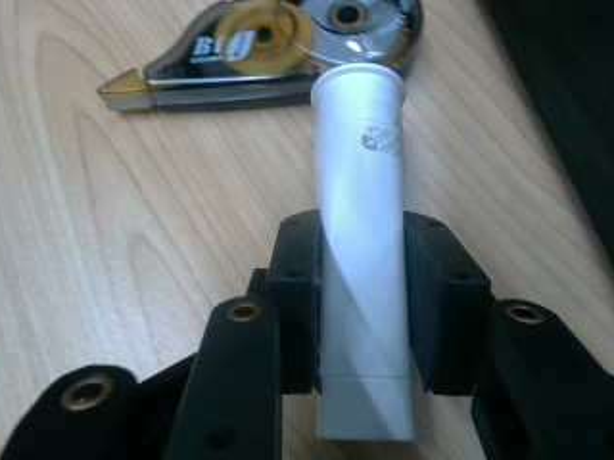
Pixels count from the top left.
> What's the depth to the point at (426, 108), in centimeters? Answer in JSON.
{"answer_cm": 13.5}
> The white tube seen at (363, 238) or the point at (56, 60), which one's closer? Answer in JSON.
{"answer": "white tube seen at (363, 238)"}
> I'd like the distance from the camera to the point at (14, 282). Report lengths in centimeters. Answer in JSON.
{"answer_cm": 11.4}
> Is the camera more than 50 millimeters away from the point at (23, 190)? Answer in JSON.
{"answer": true}
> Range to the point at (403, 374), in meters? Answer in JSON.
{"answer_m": 0.082}
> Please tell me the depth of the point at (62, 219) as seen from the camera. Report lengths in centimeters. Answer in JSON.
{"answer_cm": 12.1}
